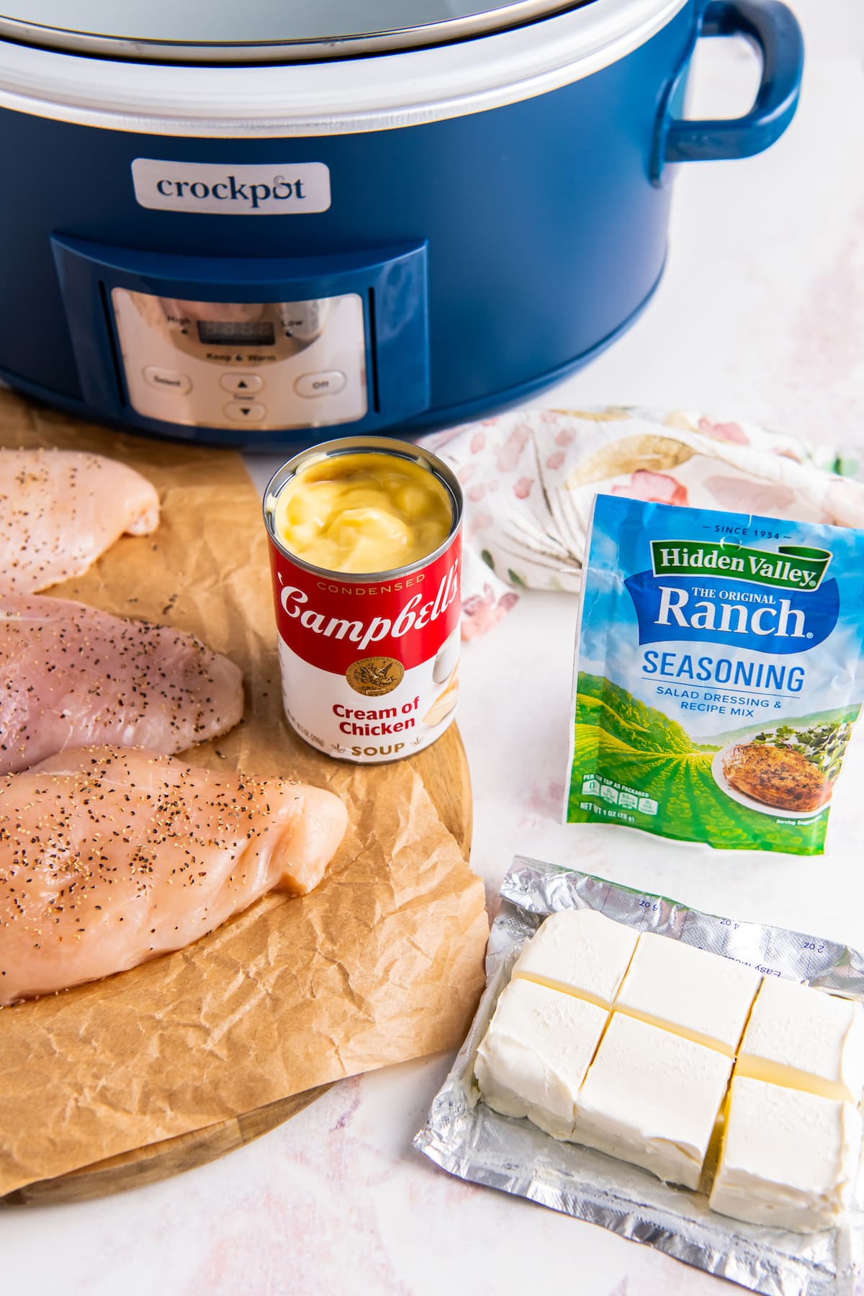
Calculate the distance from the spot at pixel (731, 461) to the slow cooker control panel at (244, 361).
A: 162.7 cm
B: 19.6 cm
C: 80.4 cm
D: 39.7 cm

B

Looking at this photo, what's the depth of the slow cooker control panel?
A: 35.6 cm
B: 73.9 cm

B

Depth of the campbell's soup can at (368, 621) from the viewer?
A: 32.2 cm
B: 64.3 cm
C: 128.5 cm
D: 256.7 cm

B

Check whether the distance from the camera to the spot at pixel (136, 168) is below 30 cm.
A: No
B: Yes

A

